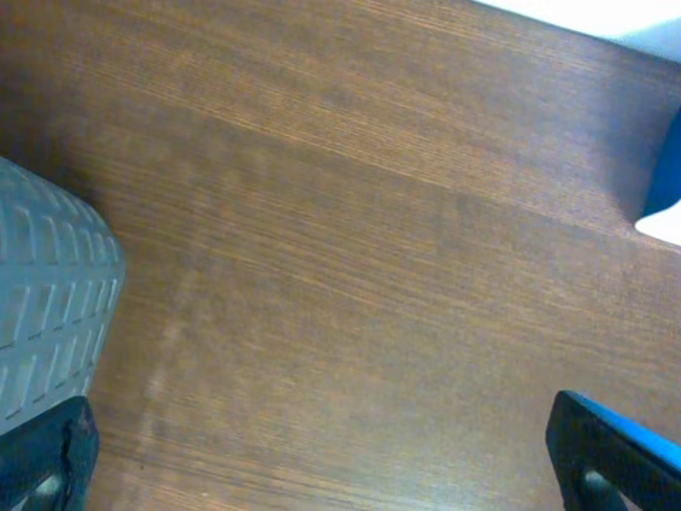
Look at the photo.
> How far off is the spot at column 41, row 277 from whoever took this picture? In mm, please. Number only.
208
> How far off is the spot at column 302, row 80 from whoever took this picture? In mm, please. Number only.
361
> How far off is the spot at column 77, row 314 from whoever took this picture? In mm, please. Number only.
263
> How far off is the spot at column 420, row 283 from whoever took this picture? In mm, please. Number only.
362
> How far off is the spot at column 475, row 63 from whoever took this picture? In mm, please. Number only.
369
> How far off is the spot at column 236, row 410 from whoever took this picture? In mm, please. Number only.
351
